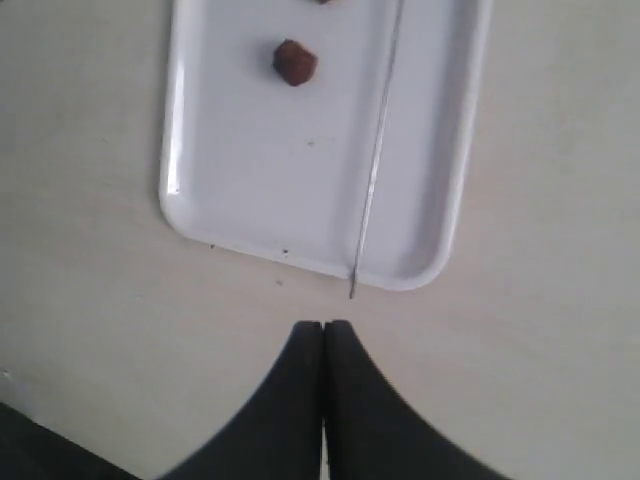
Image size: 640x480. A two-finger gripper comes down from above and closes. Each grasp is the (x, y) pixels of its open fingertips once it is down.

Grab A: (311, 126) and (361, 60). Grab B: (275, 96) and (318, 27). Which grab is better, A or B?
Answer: B

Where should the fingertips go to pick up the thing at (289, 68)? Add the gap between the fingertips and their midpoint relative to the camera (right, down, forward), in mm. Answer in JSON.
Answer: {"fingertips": [[285, 102], [314, 28]], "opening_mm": 44, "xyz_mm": [-11, -90, 288]}

